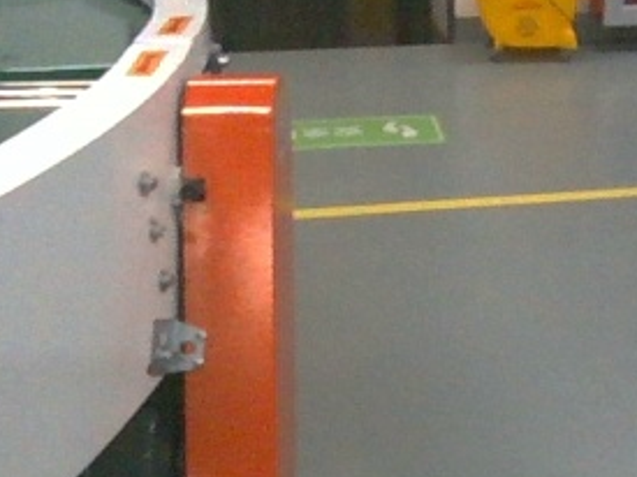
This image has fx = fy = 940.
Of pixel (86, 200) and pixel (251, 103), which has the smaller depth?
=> pixel (86, 200)
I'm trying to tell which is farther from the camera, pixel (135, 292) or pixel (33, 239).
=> pixel (135, 292)
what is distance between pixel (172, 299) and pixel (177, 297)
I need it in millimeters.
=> 11
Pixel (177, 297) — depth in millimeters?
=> 891
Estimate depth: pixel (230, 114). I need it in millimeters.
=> 900
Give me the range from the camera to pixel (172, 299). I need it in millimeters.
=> 880
